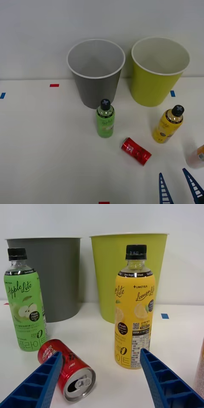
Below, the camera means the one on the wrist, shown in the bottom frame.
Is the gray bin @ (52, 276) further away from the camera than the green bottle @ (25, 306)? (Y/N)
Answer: Y.
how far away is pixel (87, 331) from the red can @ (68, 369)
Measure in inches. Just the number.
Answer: 8.0
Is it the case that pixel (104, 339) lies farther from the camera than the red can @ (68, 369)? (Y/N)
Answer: Y.
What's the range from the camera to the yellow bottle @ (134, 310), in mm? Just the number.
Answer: 252
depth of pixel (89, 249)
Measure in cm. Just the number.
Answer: 56.1
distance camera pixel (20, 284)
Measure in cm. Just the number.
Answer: 28.6
